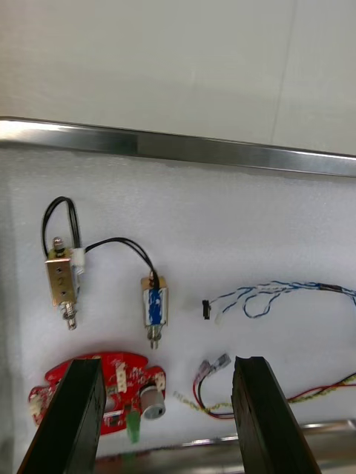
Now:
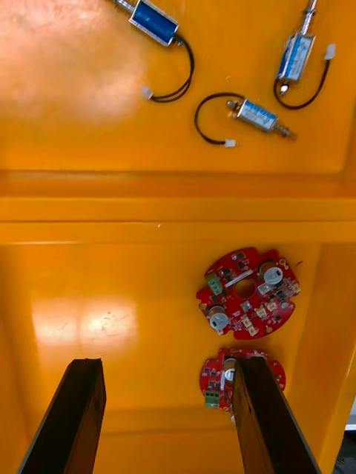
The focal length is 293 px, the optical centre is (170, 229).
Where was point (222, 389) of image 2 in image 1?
out of view
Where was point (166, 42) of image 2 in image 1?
out of view
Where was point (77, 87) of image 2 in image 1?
out of view
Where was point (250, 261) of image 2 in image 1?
out of view
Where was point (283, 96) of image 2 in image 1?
out of view
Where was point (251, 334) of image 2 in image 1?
out of view
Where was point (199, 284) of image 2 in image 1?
out of view
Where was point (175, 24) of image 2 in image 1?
out of view
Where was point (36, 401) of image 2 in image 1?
out of view
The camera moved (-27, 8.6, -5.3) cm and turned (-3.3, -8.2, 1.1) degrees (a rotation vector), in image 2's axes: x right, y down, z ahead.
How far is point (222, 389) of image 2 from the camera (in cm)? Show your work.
In image 1: out of view, so can't triangulate
Estimated depth ≈ 31.6 cm
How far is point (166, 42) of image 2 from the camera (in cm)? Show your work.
In image 1: out of view, so can't triangulate
Estimated depth ≈ 19.4 cm
